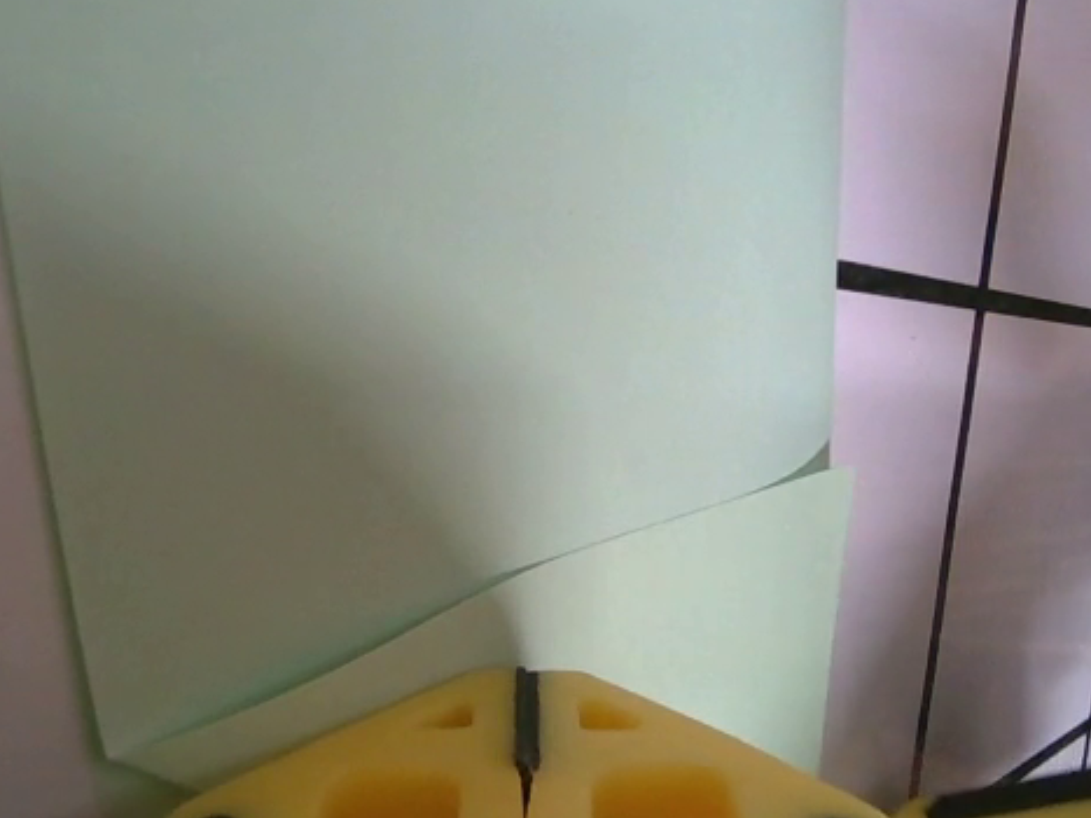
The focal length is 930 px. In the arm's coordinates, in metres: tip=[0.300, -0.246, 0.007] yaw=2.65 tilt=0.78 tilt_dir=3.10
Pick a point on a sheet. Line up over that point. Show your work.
Sheet: at (402, 260)
Going straight down, the gripper lands at: (505, 704)
Offset right in the image ≈ -0.012 m
Offset up in the image ≈ 0.046 m
Image right, in the arm's axes = (cos(yaw), sin(yaw)) = (cos(2.65), sin(2.65)) = (-0.882, 0.472)
Image up, in the arm's axes = (-sin(yaw), cos(yaw)) = (-0.472, -0.882)
Move = offset right × image right + offset up × image up = -0.012 × (-0.882, 0.472) + 0.046 × (-0.472, -0.882) = (-0.011, -0.046) m
Target = tip + move = (0.300, -0.246) + (-0.011, -0.046) = (0.289, -0.292) m
Length of the move = √((-0.011)² + (-0.046)²) = 0.047 m
Lined up to begin with (within 0.02 m)? 0.047 ≥ 0.02, so no
